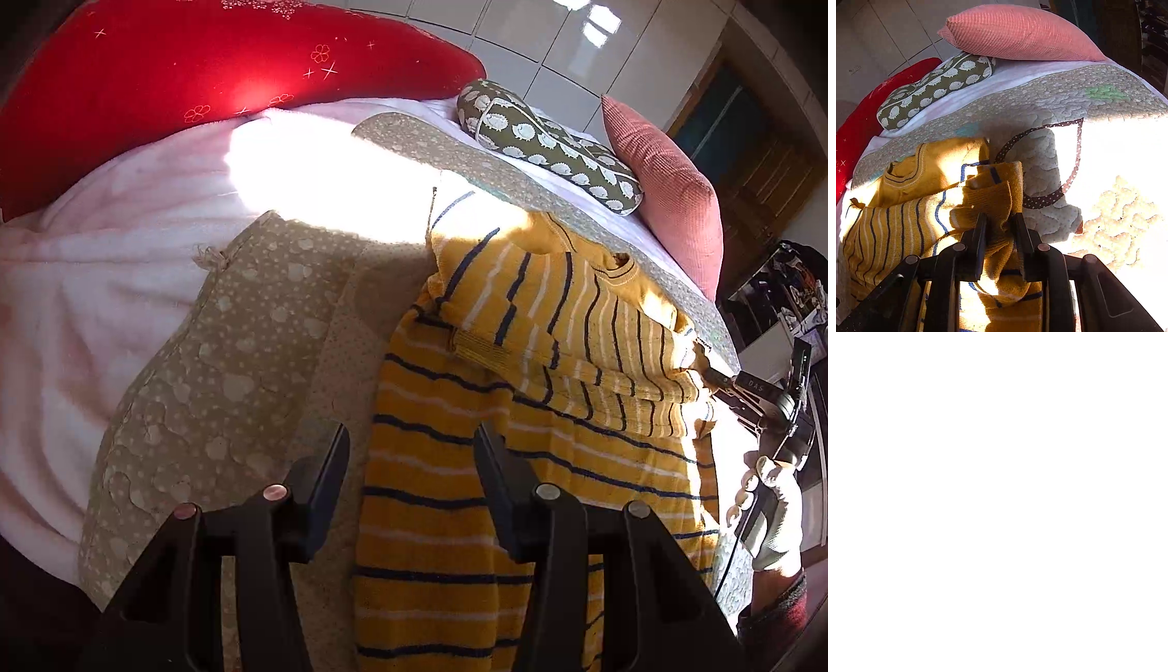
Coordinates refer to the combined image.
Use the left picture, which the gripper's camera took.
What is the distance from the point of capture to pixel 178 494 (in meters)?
0.111

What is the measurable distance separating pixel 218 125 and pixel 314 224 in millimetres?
292

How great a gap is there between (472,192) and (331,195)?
15.8 centimetres

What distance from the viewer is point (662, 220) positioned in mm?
451

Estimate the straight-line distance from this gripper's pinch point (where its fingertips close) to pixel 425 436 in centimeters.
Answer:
4.2

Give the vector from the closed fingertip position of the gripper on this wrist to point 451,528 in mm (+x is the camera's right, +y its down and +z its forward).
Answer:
(20, 54, 7)

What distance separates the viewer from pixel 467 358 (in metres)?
0.201

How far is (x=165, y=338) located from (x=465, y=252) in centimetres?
21.2

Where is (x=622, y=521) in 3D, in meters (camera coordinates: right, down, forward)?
(0.055, 0.045, 0.061)

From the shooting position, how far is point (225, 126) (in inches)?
12.12

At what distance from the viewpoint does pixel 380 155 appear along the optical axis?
1.047ft

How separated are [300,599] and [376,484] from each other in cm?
7.1

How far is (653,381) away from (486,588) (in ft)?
0.808

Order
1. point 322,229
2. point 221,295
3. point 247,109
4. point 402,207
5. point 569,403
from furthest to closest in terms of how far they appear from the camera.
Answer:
point 247,109
point 402,207
point 322,229
point 569,403
point 221,295

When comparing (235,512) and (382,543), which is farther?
(382,543)

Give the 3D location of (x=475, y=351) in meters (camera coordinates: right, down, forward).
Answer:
(0.041, 0.003, 0.201)

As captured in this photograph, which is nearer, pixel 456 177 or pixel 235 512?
pixel 235 512

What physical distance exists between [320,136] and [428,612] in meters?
0.443

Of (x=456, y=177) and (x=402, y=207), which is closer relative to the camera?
(x=402, y=207)

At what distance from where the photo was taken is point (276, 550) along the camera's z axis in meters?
0.056

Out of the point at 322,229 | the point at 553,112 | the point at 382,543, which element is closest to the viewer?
the point at 382,543

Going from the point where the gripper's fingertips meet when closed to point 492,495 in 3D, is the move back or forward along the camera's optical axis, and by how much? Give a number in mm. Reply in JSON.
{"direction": "back", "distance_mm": 45}

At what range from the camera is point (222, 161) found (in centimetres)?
26.8

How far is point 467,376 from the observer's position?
0.201 meters

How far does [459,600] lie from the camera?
0.113 meters

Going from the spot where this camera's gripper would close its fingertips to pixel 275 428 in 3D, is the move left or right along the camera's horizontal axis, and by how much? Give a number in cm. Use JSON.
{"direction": "left", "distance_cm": 7.1}

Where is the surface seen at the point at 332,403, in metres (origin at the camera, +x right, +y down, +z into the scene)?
(-0.045, 0.032, 0.174)
